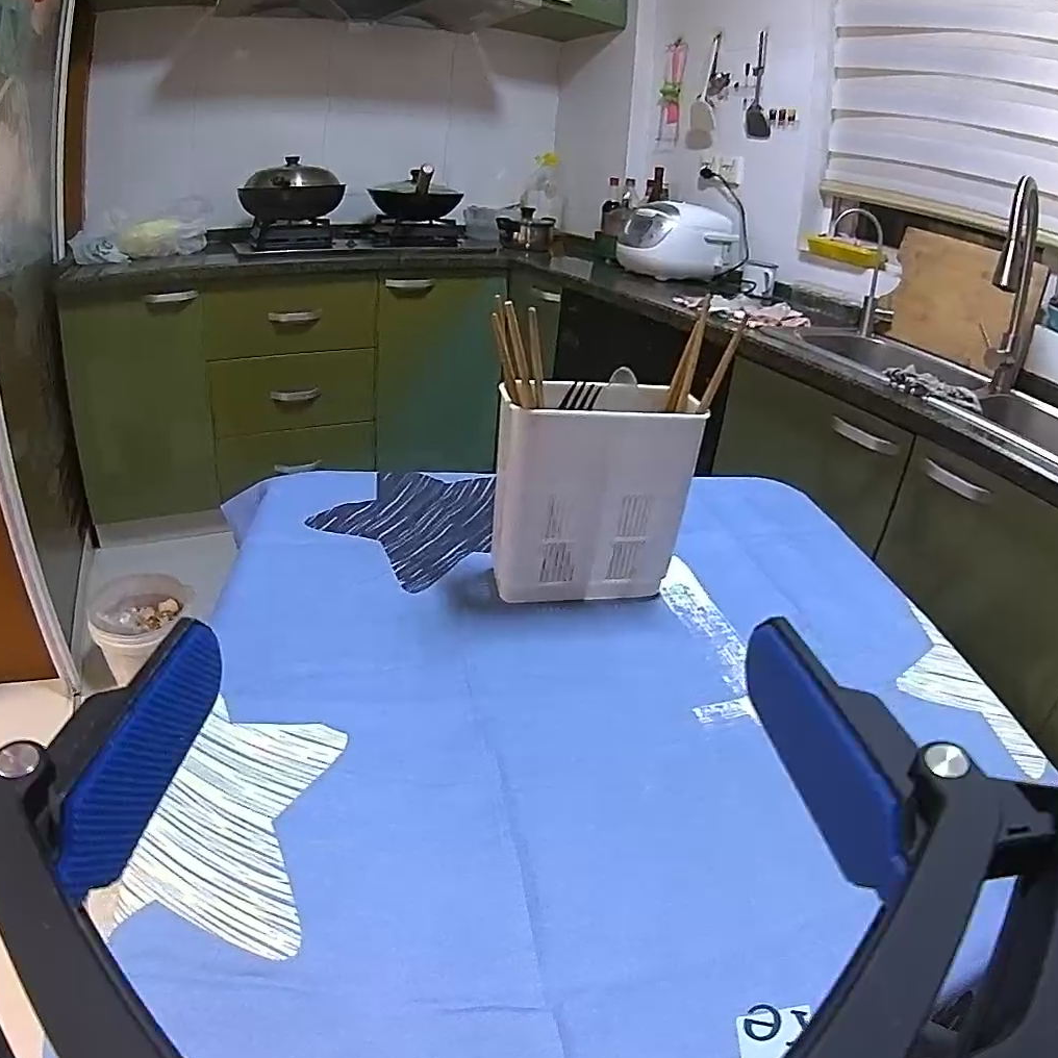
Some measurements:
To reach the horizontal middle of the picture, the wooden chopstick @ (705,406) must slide left.
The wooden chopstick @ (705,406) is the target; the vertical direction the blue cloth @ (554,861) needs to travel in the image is up.
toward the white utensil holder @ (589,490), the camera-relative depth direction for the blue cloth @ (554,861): farther
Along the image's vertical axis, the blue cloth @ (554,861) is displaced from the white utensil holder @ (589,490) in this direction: down.
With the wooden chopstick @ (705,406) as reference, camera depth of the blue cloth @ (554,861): closer.
